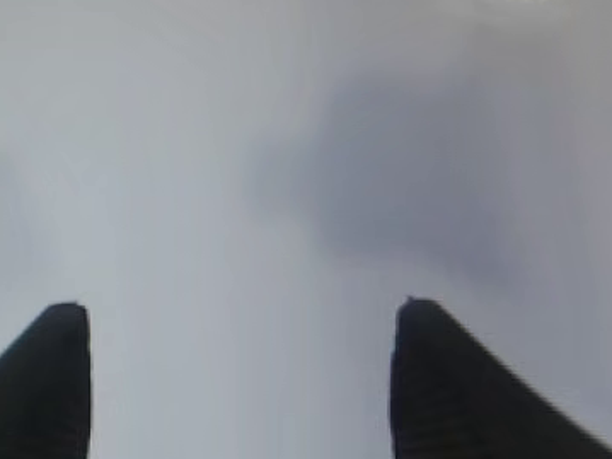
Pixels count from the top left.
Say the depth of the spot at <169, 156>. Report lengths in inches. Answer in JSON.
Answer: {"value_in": 11.7}
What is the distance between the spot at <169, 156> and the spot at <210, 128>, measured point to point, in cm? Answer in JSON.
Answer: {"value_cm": 1.8}
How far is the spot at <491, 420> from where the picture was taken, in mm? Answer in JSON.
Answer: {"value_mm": 91}
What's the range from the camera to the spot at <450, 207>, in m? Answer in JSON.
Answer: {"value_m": 0.309}
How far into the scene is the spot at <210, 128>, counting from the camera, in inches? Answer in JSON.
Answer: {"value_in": 11.9}
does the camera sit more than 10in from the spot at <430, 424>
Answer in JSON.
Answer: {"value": false}
